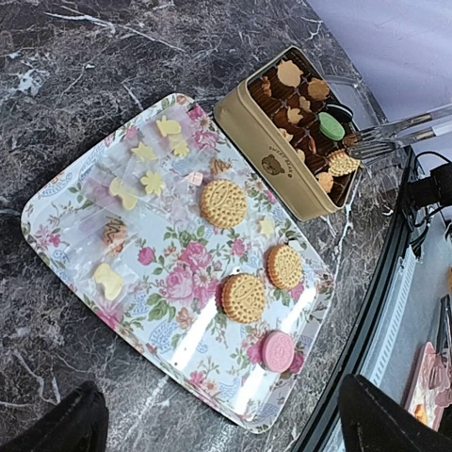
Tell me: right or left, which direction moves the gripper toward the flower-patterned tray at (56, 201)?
left
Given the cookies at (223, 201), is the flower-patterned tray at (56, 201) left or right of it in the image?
left
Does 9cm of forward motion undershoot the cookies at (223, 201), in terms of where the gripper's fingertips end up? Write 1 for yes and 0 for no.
1
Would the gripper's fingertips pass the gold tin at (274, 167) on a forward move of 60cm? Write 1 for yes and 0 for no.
1
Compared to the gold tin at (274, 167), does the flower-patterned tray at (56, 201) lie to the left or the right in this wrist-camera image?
left
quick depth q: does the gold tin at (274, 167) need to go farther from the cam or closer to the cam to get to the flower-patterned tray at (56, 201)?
closer
